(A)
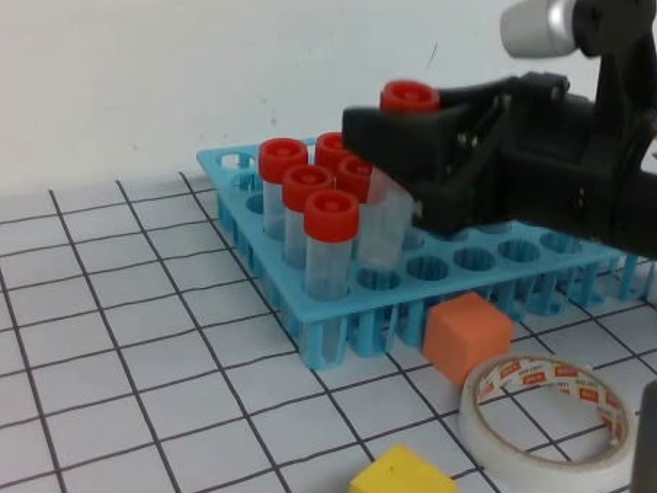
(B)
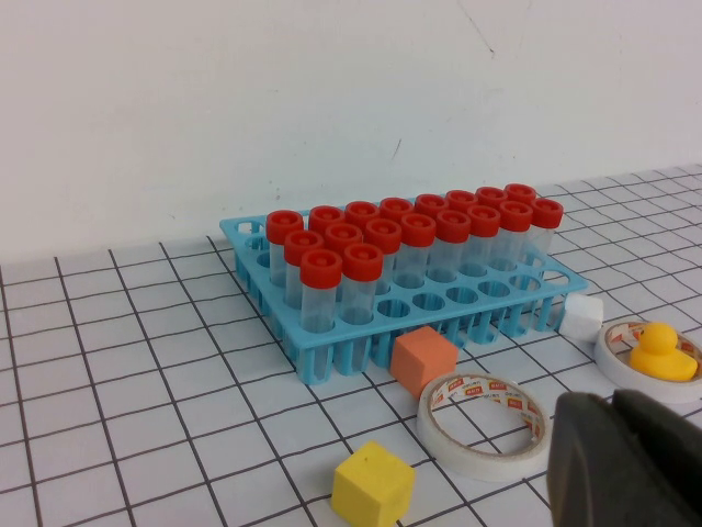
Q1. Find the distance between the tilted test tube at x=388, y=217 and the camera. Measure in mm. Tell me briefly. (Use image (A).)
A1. It's 468 mm away.

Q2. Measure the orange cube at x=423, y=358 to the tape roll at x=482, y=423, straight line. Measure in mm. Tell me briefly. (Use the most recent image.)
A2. The distance is about 62 mm.

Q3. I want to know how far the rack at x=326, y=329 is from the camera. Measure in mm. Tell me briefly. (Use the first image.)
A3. About 491 mm from the camera.

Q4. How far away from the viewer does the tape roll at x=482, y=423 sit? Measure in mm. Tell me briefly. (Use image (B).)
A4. Close to 484 mm.

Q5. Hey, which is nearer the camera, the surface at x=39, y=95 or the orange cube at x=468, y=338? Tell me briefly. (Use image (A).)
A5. That's the orange cube at x=468, y=338.

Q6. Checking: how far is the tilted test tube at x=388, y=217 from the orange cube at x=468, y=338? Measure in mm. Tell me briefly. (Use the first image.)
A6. 82 mm or so.

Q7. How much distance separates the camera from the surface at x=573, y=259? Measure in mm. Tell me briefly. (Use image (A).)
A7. Roughly 532 mm from the viewpoint.

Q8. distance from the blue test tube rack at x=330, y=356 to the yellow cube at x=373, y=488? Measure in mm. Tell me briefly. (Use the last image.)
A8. The distance is about 136 mm.

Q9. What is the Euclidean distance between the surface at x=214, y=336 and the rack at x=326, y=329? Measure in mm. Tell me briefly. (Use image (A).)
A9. ~75 mm

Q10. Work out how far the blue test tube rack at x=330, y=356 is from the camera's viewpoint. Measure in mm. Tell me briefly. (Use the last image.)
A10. Approximately 499 mm.

